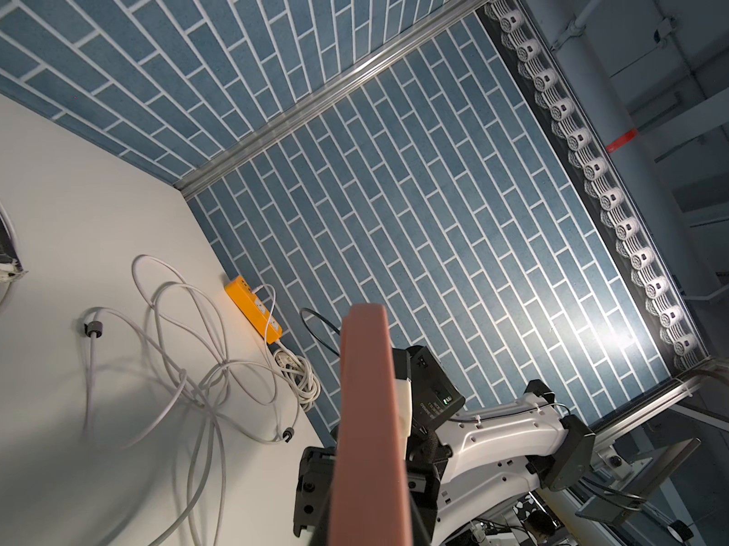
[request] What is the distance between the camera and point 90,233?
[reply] 0.380 m.
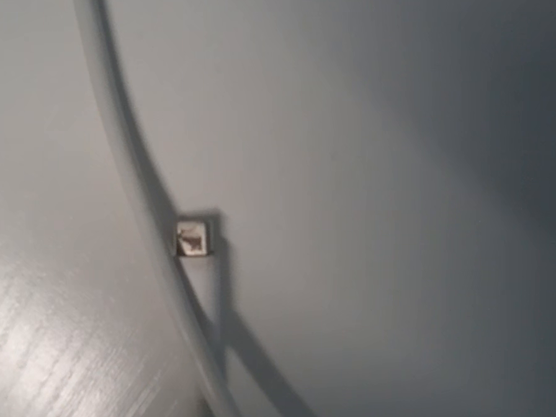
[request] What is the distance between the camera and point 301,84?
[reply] 0.093 m.
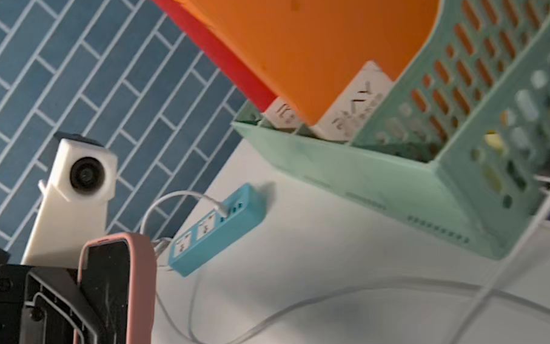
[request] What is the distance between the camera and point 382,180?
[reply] 0.324 m.
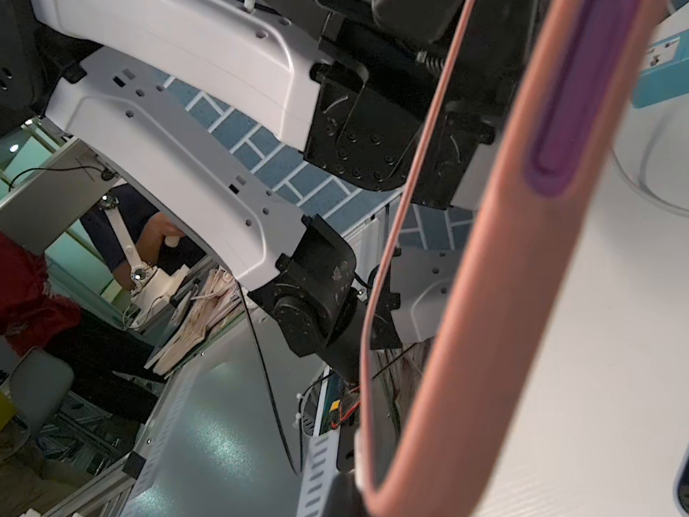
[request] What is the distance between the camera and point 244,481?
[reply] 0.508 m.
